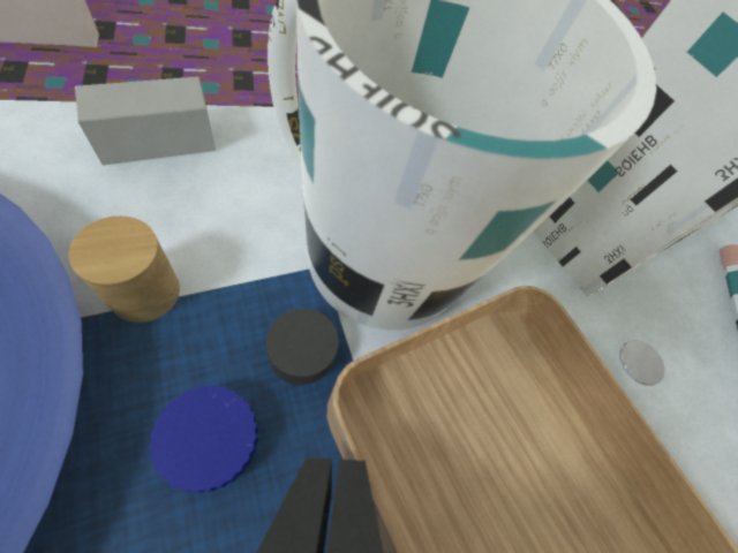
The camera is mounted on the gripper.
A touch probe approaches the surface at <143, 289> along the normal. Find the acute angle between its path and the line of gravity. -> 90 degrees
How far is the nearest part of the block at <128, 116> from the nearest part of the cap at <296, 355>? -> 10.2 centimeters
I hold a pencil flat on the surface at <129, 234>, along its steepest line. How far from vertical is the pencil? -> 90 degrees
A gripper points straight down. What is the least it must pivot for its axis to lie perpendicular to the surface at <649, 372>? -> 0 degrees
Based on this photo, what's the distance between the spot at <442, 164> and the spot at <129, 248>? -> 11.6 centimeters
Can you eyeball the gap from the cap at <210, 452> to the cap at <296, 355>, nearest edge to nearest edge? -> 1.5 centimeters
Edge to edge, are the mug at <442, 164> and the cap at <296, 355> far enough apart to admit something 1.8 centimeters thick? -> no
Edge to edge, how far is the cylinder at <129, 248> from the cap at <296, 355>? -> 4.3 centimeters
